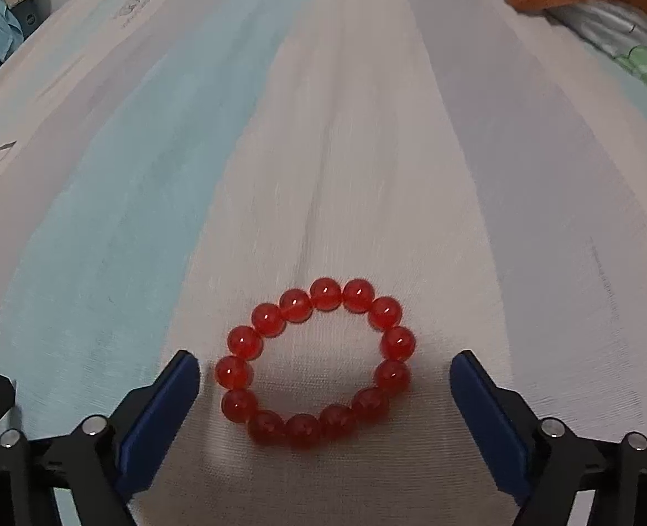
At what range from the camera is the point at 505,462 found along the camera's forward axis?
2.58 inches

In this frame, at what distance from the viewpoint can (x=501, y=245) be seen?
0.15 metres

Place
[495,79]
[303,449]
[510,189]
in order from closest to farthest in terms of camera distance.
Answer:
[303,449], [510,189], [495,79]

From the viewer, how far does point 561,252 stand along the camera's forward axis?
5.90 inches

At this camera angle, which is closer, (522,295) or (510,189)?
(522,295)

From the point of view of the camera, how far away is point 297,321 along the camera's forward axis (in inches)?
5.49

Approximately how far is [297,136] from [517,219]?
0.14m

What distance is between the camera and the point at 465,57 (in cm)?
27.0

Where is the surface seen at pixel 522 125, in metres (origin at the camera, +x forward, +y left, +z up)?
(0.210, -0.150, 0.104)

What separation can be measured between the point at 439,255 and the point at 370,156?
0.248 ft

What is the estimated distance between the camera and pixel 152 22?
39.5 centimetres

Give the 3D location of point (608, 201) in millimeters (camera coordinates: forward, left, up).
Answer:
(168, -192, 42)

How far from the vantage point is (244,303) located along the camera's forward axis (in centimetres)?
14.6

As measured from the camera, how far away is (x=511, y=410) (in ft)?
0.25

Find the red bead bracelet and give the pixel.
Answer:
[319, 364]

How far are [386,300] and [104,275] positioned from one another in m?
0.15

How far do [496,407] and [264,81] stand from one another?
272 millimetres
